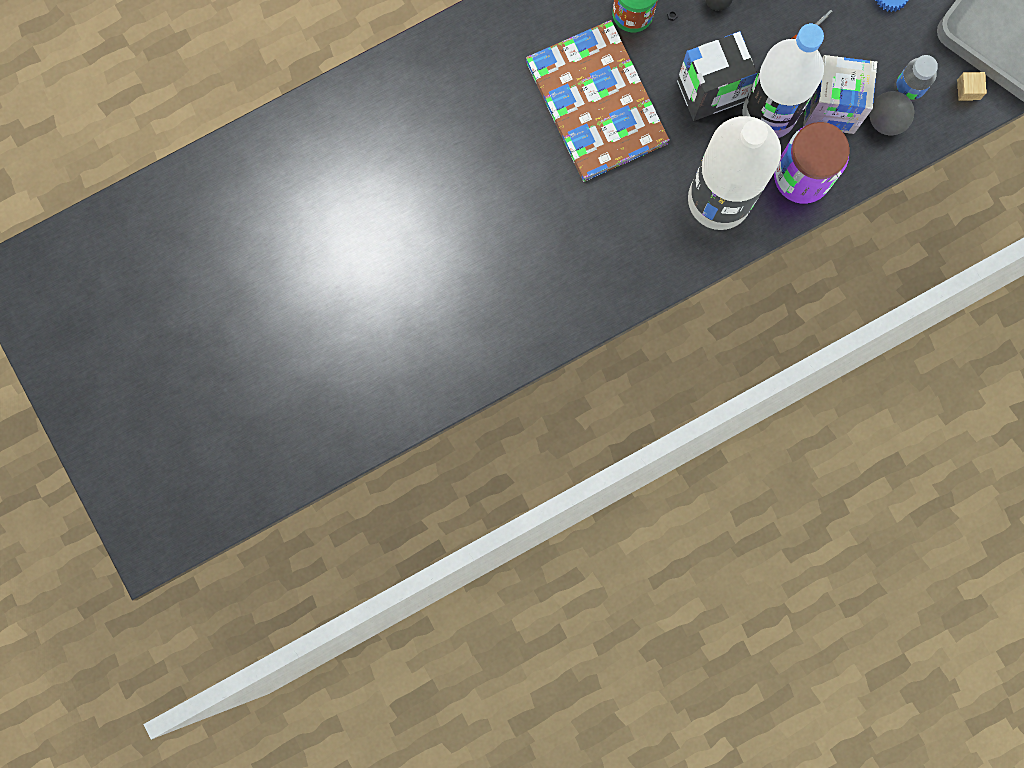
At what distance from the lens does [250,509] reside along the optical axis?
2.12 metres

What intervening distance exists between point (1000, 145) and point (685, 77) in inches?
40.74

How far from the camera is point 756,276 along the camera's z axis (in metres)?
2.90

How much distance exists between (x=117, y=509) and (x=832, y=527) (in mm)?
1315

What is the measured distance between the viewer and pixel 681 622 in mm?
2817

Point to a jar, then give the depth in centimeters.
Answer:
(812, 162), 205.3 centimeters

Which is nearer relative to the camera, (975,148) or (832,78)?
(832,78)

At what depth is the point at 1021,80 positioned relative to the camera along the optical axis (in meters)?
2.20

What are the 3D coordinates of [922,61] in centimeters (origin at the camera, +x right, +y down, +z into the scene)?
(54.5, -42.8, 211.4)

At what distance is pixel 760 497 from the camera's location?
2.85 m

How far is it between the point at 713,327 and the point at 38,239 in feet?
4.08

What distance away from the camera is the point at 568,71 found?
218.5 cm

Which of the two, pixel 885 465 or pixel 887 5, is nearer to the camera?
pixel 887 5

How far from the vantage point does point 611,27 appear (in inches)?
86.37

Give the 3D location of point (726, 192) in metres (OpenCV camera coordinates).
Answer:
(0.268, -0.239, 1.991)

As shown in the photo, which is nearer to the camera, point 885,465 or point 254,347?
point 254,347

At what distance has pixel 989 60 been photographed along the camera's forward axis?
2206 millimetres

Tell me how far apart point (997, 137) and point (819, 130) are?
1019mm
